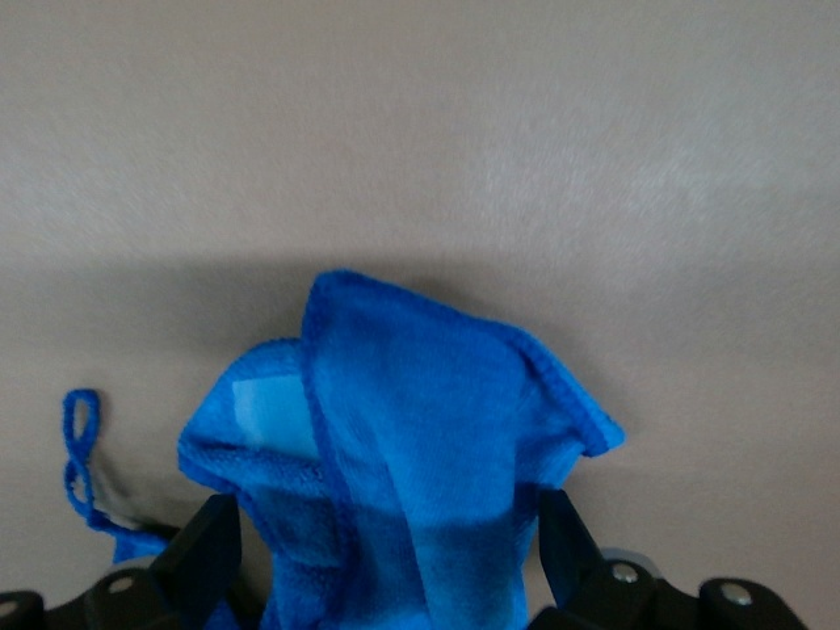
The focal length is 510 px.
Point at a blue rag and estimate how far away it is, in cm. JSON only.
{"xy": [389, 442], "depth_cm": 13.2}
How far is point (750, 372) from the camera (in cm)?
15.3
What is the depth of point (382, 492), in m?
0.136
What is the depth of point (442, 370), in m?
0.132
